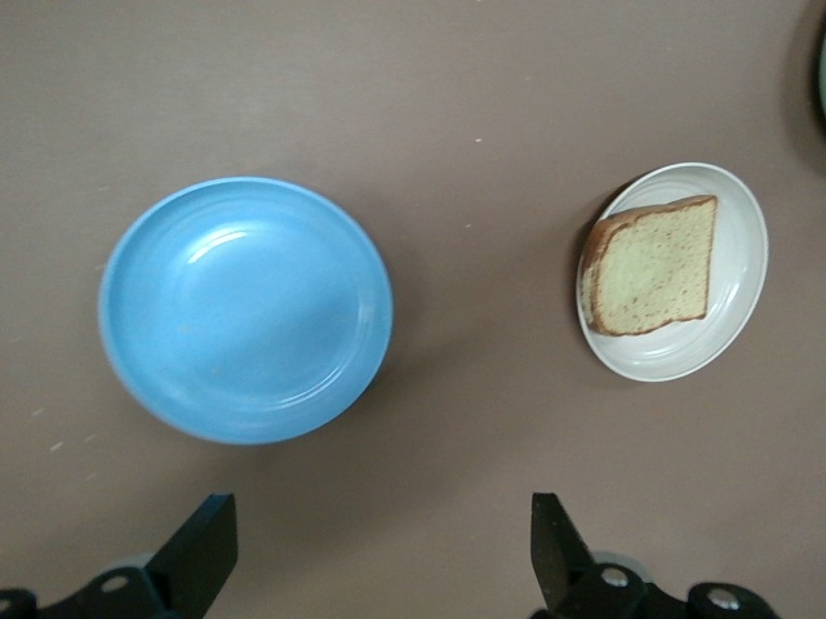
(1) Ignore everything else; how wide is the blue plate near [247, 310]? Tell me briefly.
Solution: The breadth of the blue plate near [247, 310] is about 20.0cm.
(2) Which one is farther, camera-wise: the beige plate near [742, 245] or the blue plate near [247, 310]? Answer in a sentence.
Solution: Checking the beige plate near [742, 245] against the blue plate near [247, 310], the farther from the camera turns out to be the beige plate.
